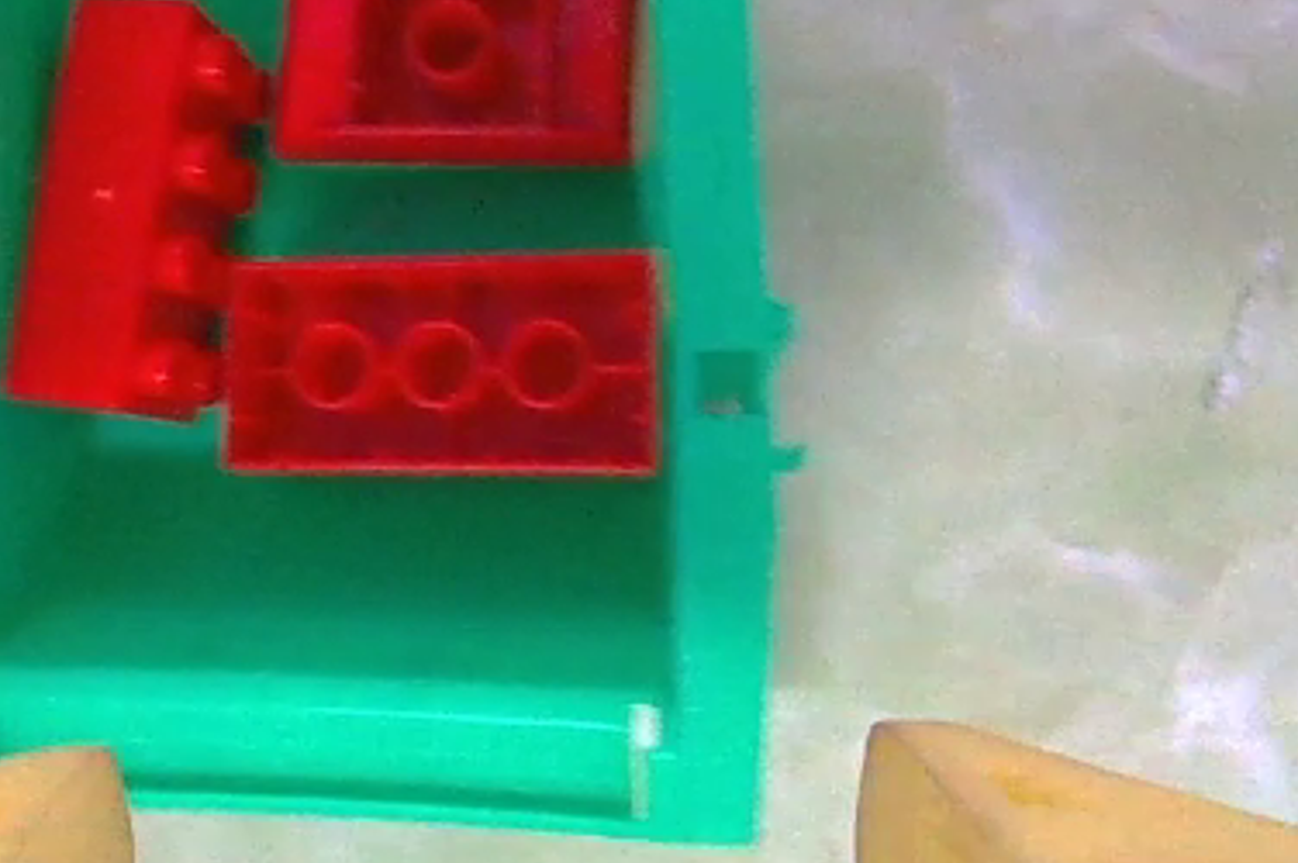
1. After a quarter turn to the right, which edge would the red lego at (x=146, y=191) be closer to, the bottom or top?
top
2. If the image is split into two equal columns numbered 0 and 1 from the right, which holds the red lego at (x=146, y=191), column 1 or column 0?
column 1
